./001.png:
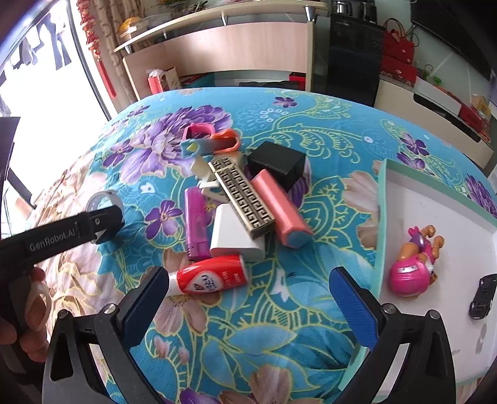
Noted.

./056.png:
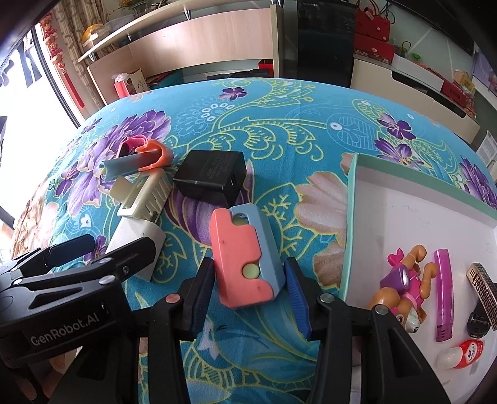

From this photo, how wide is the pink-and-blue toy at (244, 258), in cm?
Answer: 4.0 centimeters
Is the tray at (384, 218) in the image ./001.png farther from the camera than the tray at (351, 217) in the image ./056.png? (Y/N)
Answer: Y
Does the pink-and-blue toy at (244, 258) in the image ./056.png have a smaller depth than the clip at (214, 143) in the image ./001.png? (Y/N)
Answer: Y
